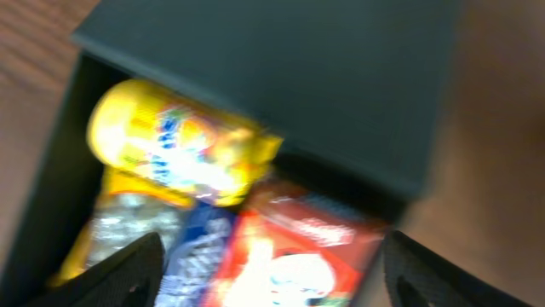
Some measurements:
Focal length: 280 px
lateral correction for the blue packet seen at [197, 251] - Left.
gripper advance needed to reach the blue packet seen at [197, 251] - 6 cm.
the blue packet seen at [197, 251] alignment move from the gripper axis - Left by 5 cm and down by 6 cm.
